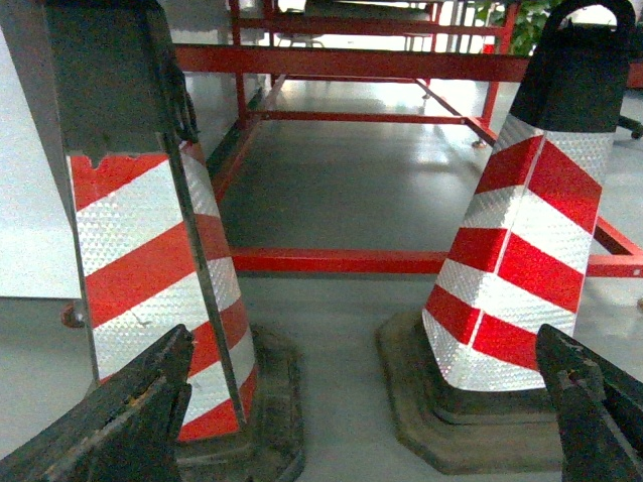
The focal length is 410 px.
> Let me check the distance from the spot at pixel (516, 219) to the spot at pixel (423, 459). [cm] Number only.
41.9
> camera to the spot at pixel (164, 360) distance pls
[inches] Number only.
3.5
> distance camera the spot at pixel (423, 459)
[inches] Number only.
26.0
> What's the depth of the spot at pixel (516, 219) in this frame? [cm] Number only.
55.0
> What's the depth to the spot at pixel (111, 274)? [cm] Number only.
46.0
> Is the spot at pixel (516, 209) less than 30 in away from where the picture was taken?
Yes
